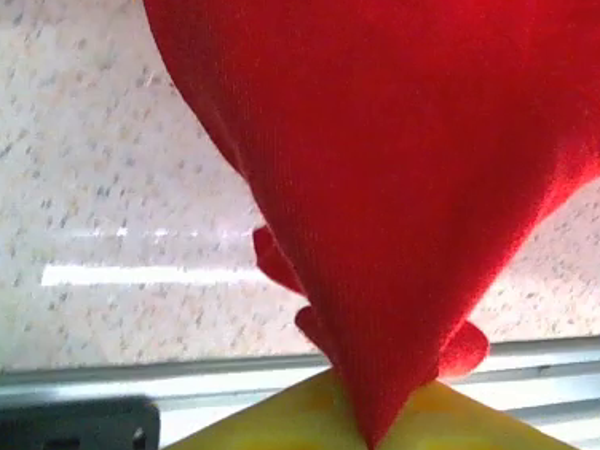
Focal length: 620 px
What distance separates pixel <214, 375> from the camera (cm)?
33.6 centimetres, roughly.
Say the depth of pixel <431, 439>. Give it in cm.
Somewhere near 7.1 centimetres.
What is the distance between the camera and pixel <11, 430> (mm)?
It's 312 millimetres away.
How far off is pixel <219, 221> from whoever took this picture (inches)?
About 12.3 inches.
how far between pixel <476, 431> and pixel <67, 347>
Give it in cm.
Close to 27.3 centimetres.
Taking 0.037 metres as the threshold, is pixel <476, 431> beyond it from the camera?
yep
